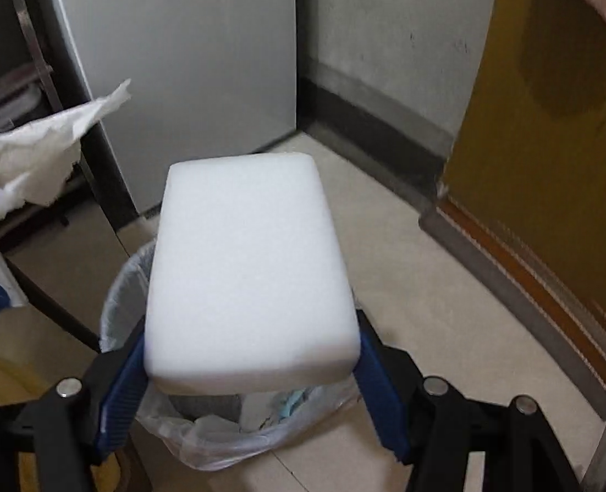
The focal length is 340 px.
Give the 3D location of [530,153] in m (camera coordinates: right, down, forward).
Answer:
(0.434, -0.165, 0.512)

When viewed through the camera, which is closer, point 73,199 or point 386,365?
point 386,365

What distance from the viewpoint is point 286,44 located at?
0.705 m

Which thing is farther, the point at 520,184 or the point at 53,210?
the point at 53,210

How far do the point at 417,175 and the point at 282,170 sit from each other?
764 mm

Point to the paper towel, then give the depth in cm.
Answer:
[42, 153], 10.4 cm

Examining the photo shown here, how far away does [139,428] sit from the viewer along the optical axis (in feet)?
1.575

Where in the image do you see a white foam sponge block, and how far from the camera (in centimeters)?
(245,263), 11.3 centimeters

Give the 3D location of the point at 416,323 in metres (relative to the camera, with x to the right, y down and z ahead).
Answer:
(0.225, 0.150, 0.629)

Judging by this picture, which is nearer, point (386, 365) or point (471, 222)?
point (386, 365)

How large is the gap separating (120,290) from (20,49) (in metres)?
0.928

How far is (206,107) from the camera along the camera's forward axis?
0.668 metres

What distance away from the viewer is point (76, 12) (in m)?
0.342

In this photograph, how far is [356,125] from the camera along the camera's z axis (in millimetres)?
883

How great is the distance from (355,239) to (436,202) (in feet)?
0.824

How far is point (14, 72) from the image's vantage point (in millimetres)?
560

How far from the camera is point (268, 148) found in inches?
35.50

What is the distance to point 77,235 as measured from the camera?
0.706 m

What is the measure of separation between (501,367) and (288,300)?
2.196ft
